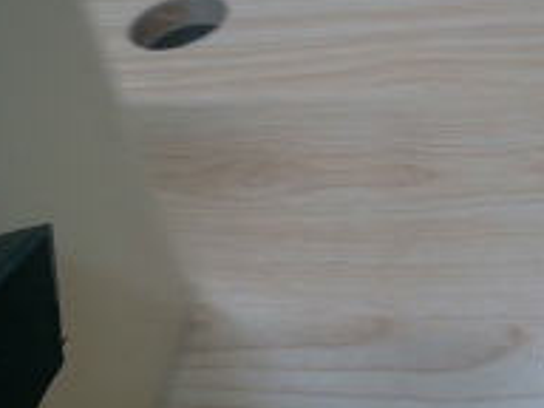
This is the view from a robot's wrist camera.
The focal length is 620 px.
Farther one, the spot at [313, 324] or the spot at [134, 177]? Answer: The spot at [313, 324]
Let me know the depth of the spot at [12, 344]. Answer in cm. Roughly is fine. Answer: 8cm
Do you think the spot at [332, 63] or the spot at [542, 111] is closer to the camera? Answer: The spot at [542, 111]
What's the range from the camera to the spot at [262, 97]? Answer in cm. Roughly is fine. Answer: 25cm
Depth of the spot at [26, 355] from the viewer? Answer in cm. Roughly is fine. Answer: 8cm
